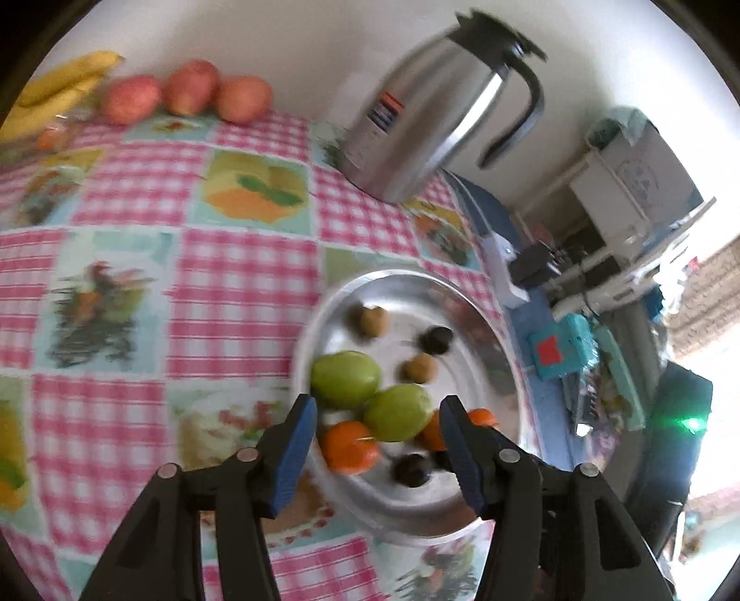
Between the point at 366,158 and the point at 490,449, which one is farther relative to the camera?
the point at 366,158

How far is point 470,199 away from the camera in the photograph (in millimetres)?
470

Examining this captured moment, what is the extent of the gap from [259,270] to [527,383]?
0.35 metres

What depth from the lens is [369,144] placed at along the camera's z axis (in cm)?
27.5

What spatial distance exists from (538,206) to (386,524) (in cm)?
71.2

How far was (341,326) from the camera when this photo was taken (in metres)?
0.22

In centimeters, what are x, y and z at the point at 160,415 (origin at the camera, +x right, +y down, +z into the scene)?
(-13.6, 5.7, 13.5)

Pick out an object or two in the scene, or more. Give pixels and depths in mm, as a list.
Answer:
- small orange [349,445]: 163 mm

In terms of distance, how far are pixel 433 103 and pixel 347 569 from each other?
0.42 metres

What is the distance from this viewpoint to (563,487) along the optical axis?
6.1 centimetres

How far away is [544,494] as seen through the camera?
61mm

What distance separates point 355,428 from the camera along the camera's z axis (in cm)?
17.5

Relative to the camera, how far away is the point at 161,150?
19.2 centimetres

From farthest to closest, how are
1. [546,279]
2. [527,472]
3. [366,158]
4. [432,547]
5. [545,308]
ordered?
[545,308] → [546,279] → [366,158] → [432,547] → [527,472]

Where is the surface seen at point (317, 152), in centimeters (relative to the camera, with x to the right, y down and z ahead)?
(-7.4, -22.2, 31.1)

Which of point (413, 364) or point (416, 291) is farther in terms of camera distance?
point (416, 291)

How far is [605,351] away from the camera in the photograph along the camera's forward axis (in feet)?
1.46

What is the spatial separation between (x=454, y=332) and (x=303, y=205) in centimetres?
20.2
